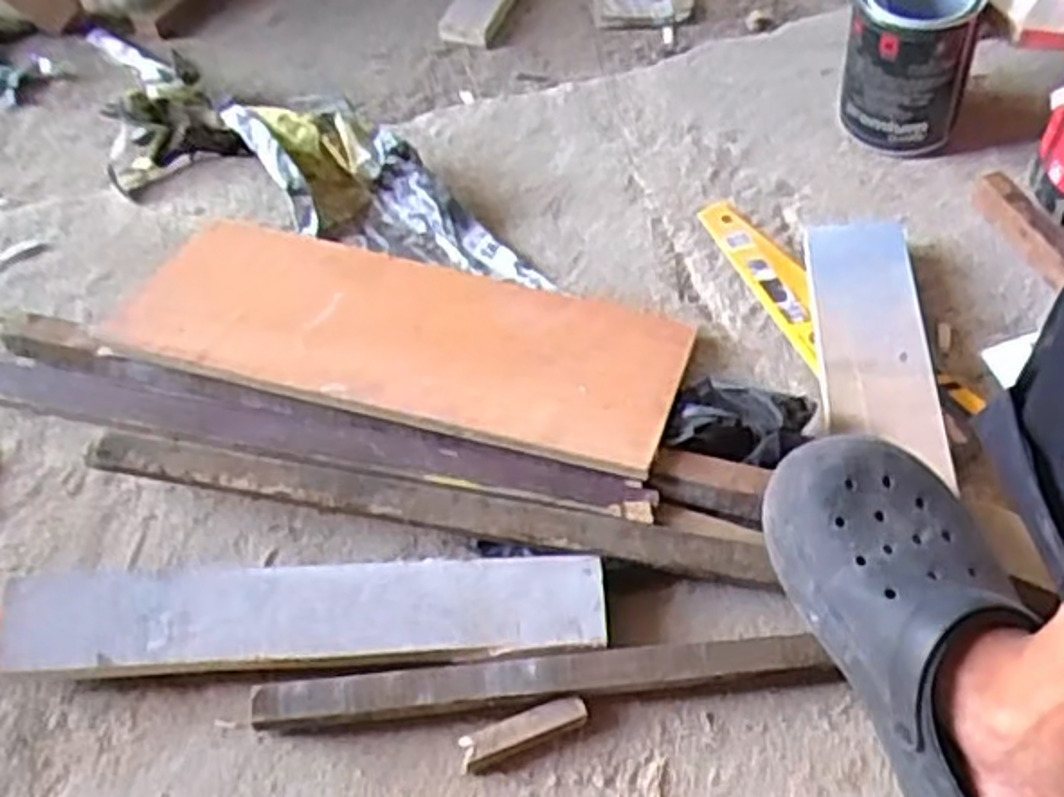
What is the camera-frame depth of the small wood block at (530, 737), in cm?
62.2
